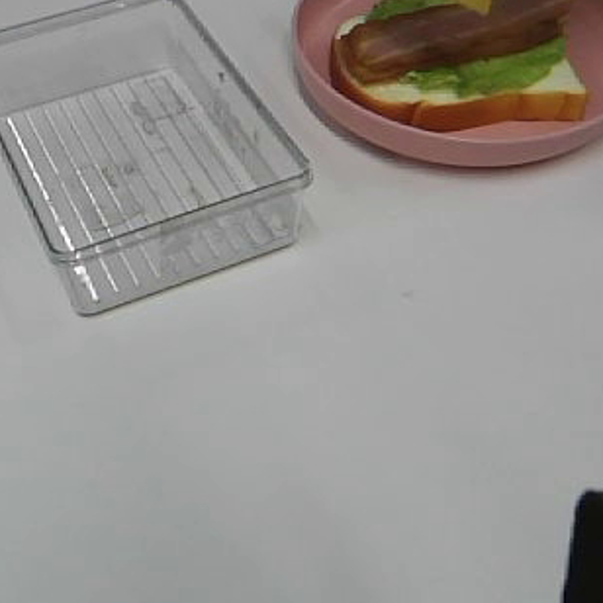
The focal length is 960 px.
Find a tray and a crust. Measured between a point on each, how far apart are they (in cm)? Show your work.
Tray: pixel (159, 177), depth ≈ 53.7 cm
Crust: pixel (511, 106), depth ≈ 54.1 cm
Difference in the image plane ≈ 20.1 cm
Depth difference = 54.1 - 53.7 = 0.4 cm
Distance = sqrt(difference in the image plane^2 + depth difference^2) = sqrt(20.1^2 + 0.4^2) = 20.1 cm
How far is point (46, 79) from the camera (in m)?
0.576
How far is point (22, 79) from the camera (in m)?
0.570
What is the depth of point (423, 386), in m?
0.438
